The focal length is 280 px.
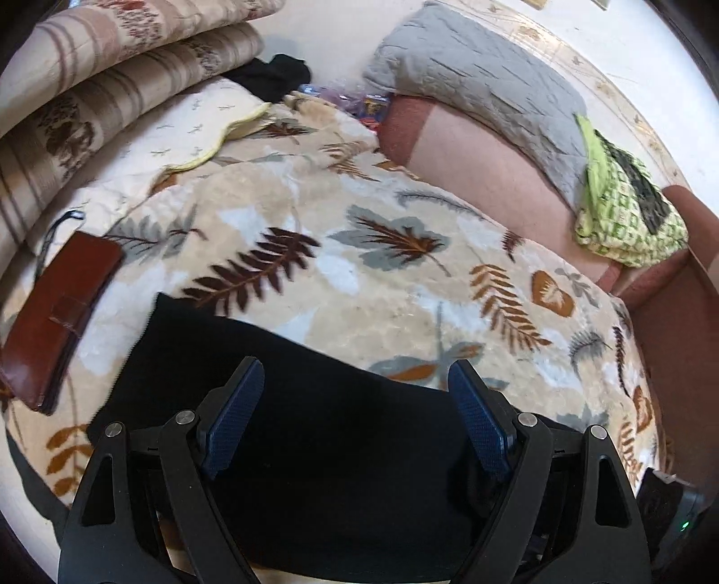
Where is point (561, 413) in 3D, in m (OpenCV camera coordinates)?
(0.248, 0.145, 0.244)

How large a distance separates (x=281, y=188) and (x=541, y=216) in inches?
23.03

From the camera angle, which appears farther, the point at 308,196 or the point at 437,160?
the point at 437,160

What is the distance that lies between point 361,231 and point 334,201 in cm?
6.3

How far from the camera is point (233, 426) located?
80mm

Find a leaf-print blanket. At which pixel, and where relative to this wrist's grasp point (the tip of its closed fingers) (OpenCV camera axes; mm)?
(382,288), offset (25, -40, 138)

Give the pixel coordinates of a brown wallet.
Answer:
(54, 324)

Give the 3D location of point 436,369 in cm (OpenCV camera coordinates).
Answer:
(6.8, 6.5, 22.6)

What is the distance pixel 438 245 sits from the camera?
0.362 metres

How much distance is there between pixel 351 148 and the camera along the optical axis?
46.7cm

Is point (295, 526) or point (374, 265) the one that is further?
point (374, 265)

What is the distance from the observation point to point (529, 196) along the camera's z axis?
52.3 centimetres

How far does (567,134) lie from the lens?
415 millimetres

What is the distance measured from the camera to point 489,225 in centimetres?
50.0

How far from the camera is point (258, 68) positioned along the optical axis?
0.439 metres

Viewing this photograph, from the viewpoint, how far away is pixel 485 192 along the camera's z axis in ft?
1.801

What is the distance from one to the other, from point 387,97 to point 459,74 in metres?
0.177

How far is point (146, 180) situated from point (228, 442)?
31.9 centimetres

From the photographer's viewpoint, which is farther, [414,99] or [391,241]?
[414,99]
